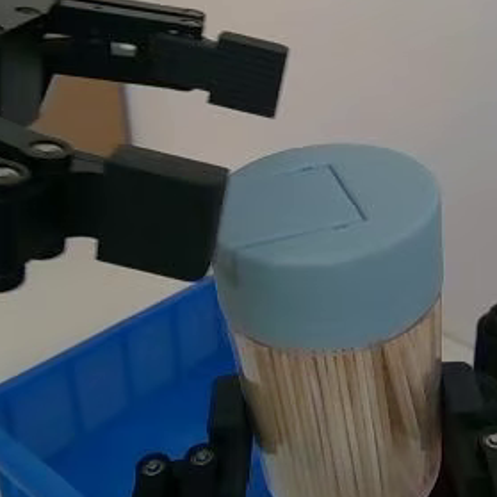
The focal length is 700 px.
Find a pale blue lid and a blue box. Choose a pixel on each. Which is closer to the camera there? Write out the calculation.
Pale blue lid: pixel (328, 243), depth ≈ 12.3 cm
Blue box: pixel (65, 430), depth ≈ 48.2 cm
Comparison: 12.3 < 48.2
Closer to the camera: pale blue lid
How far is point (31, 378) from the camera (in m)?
0.453
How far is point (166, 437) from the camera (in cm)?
50.5
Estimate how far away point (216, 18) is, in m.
0.720
